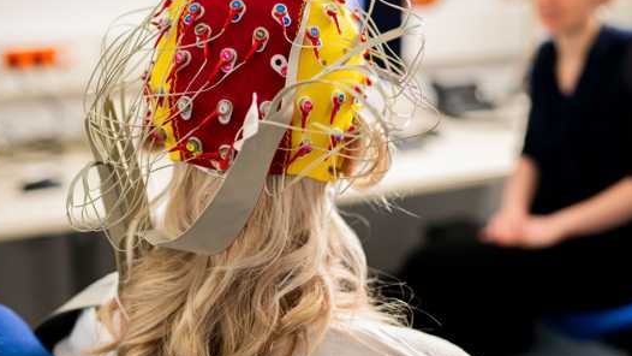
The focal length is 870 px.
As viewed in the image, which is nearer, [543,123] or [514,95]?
[543,123]

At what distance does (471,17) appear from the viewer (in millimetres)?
2933

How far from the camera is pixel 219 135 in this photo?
835 millimetres

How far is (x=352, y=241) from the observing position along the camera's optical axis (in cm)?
97

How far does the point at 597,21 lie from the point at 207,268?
60.8 inches

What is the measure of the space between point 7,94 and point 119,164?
172cm

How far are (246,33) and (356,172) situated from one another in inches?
7.8

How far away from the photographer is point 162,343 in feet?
2.87

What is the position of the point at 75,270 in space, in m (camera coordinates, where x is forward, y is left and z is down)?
(2.50, 0.69, 0.26)

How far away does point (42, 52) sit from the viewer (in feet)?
7.97

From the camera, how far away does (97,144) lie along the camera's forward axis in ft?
2.96

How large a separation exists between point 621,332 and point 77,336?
1293mm

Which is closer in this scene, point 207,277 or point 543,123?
point 207,277

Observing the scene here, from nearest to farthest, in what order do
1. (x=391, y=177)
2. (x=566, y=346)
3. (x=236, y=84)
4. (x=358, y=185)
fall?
1. (x=236, y=84)
2. (x=358, y=185)
3. (x=391, y=177)
4. (x=566, y=346)

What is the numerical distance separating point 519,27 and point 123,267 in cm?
237

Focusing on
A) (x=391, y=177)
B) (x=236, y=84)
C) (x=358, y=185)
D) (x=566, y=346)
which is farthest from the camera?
(x=566, y=346)

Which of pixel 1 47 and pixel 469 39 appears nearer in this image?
pixel 1 47

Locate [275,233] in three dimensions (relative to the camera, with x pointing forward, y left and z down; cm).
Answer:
(86, 4, 6)

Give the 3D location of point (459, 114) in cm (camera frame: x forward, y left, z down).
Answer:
(277, -46, -20)

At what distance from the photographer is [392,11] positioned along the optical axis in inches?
89.6

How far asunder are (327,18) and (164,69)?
170mm

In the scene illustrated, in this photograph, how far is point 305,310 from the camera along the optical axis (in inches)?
33.2

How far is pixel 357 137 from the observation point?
816 mm
